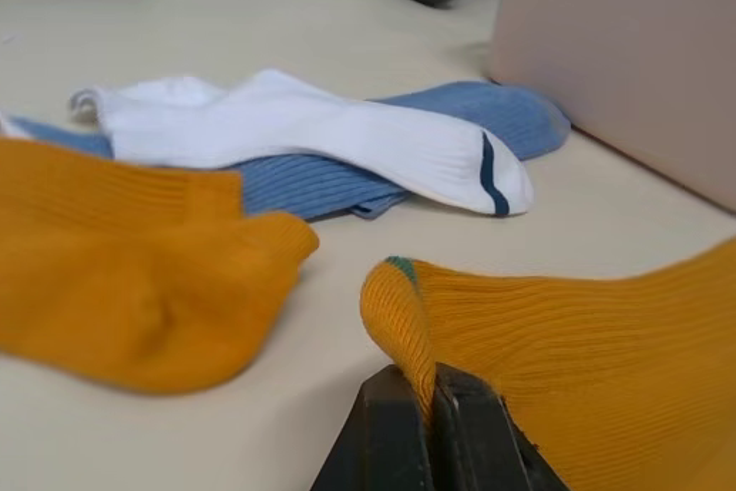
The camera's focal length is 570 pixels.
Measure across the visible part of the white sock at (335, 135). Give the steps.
Actual size: about 20.6 cm
Edges: (73, 98), (518, 161)
Size in pixels = sqrt((518 - 73)^2 + (161 - 98)^2) = 449 px
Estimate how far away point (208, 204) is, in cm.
20.2
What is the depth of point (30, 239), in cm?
16.6
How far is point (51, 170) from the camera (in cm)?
18.5
